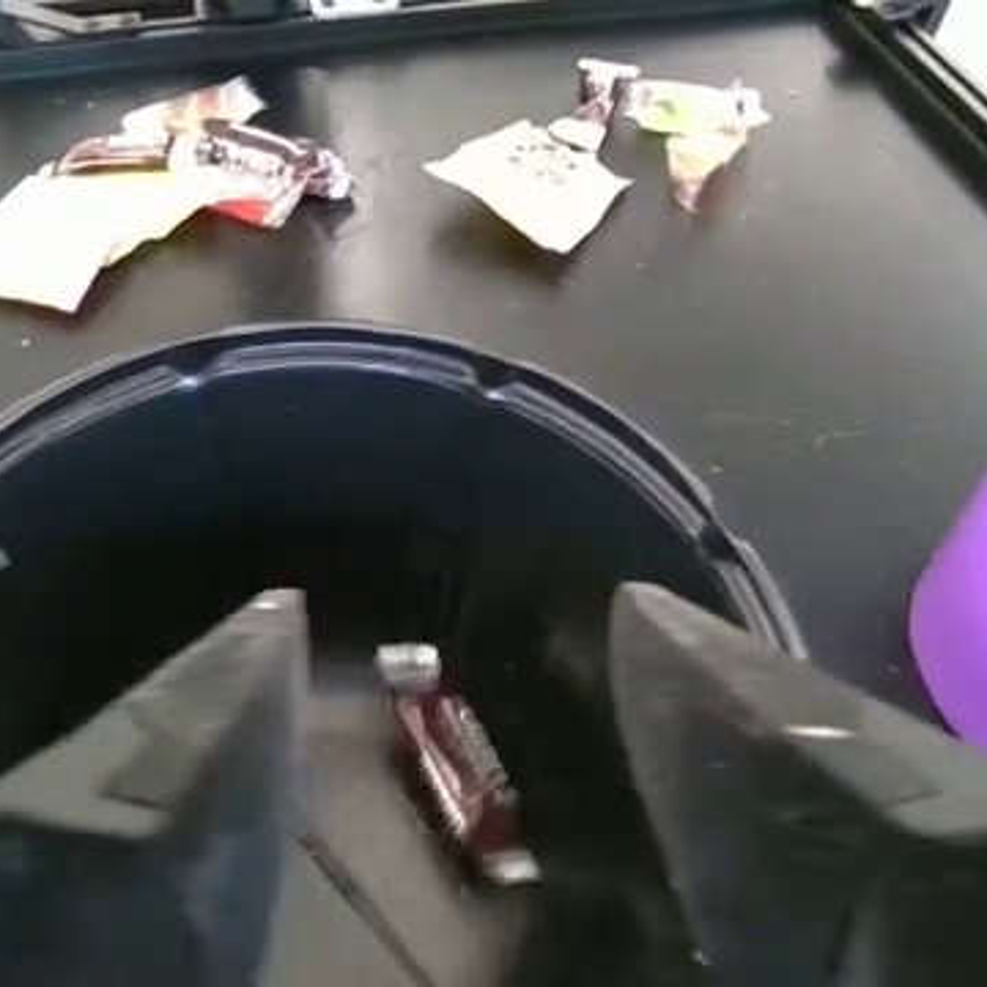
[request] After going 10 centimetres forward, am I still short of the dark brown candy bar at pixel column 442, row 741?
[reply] Yes.
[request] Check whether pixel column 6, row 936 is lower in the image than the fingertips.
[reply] Yes.
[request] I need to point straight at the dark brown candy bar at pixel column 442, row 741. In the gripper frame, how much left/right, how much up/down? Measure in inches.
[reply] right: 0.4 / down: 4.3
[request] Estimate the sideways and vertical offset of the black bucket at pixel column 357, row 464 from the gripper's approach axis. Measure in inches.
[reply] left: 0.6 / down: 0.9
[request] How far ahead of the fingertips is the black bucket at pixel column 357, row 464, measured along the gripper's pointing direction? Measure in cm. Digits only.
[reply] 13.0
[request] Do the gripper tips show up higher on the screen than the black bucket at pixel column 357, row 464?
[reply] No.
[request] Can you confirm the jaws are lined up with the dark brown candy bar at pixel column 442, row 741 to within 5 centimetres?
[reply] No.
